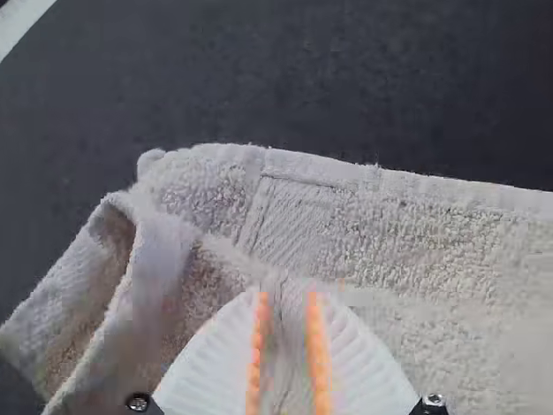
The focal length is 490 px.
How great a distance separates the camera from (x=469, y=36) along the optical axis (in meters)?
0.192

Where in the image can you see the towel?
[414,252]

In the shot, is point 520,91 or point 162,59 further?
point 162,59

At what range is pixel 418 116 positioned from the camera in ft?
0.598

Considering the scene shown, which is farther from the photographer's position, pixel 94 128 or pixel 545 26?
pixel 94 128

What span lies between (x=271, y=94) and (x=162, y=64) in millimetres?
83

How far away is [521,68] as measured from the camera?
0.570 feet

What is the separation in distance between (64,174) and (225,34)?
0.392ft

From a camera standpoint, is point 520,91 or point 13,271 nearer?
point 520,91

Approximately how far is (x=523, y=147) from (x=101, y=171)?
197mm

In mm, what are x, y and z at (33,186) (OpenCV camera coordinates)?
(-145, -13, 256)

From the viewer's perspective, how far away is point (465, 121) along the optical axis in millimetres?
173

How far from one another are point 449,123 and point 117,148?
0.532 ft

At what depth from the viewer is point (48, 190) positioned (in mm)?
247

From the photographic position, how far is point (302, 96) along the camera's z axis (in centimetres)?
21.0

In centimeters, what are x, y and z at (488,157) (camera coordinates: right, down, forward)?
(7.7, -1.8, 16.2)

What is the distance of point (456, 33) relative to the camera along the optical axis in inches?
7.70

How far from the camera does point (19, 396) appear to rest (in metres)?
0.188
